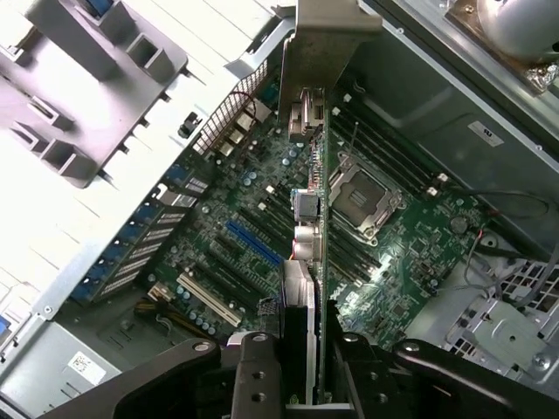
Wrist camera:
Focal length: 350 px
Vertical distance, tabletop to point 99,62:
2.8 centimetres
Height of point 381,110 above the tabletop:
2.1 centimetres
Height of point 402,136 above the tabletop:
1.6 centimetres
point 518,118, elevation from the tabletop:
16.2 centimetres
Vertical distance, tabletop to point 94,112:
0.0 centimetres
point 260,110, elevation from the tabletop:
4.7 centimetres
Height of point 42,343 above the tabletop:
16.3 centimetres
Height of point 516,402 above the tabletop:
33.7 centimetres
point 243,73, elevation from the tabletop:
15.8 centimetres
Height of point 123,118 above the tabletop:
0.0 centimetres
